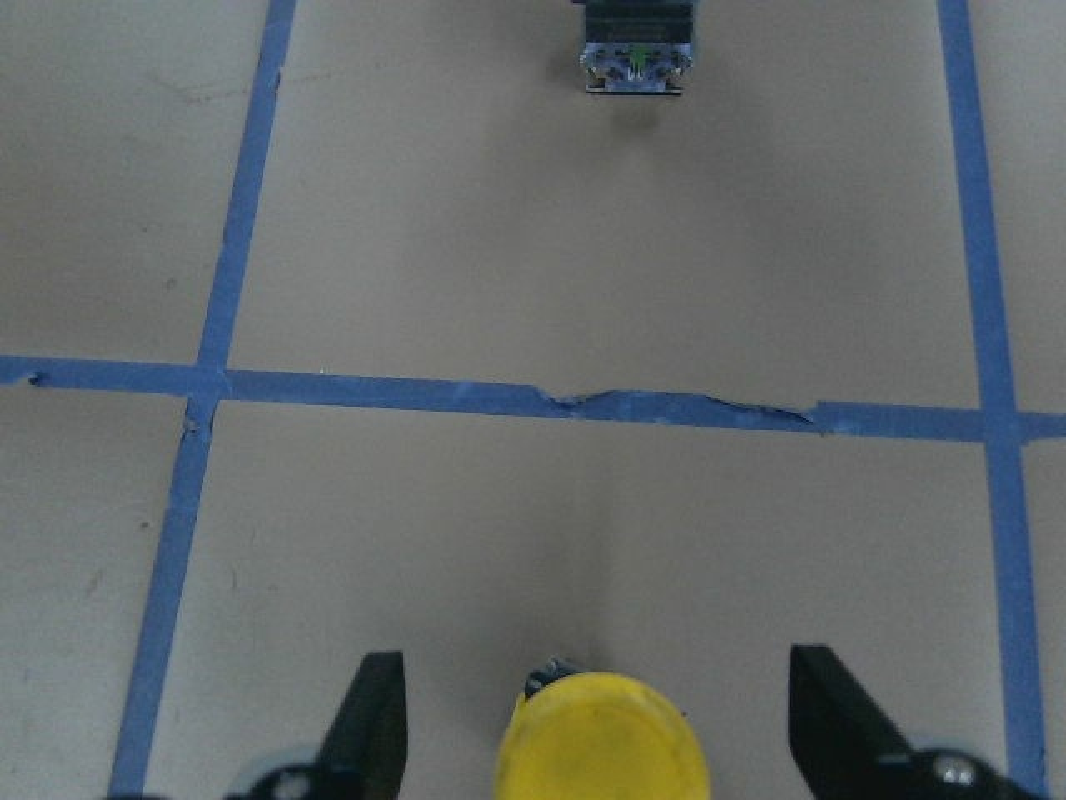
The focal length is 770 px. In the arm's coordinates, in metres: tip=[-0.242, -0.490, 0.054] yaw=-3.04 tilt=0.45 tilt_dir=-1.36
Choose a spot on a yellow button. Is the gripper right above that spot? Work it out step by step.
Yellow button: at (598, 762)
Where the gripper would land: (594, 681)
Error right in the image ≈ 0.000 m
Error up in the image ≈ -0.017 m
Image right, in the arm's axes = (cos(yaw), sin(yaw)) = (cos(-3.04), sin(-3.04)) = (-0.995, -0.101)
Image up, in the arm's axes = (-sin(yaw), cos(yaw)) = (0.101, -0.995)
Move = error right × image right + error up × image up = 0.000 × (-0.995, -0.101) + (-0.017) × (0.101, -0.995) = (-0.002, 0.017) m
New position = tip + move = (-0.242, -0.490) + (-0.002, 0.017) = (-0.244, -0.473) m
Distance to move = √((-0.002)² + 0.017²) = 0.017 m
Lined up (within 0.02 m)? 0.017 < 0.02, so yes
